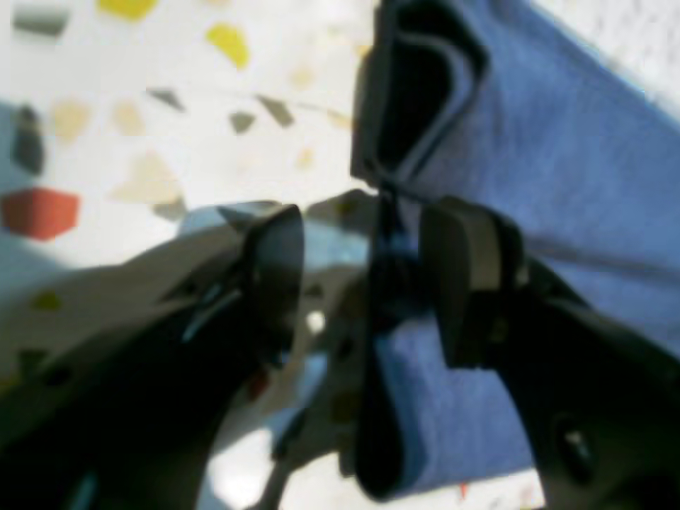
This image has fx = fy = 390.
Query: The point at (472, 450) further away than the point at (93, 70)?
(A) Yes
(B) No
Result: A
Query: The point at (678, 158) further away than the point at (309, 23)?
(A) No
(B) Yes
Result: B
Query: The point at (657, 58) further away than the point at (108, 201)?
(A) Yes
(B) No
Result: A
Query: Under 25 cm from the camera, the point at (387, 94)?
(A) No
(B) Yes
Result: B
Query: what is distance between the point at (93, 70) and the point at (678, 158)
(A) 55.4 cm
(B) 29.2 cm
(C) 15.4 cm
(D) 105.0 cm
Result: B
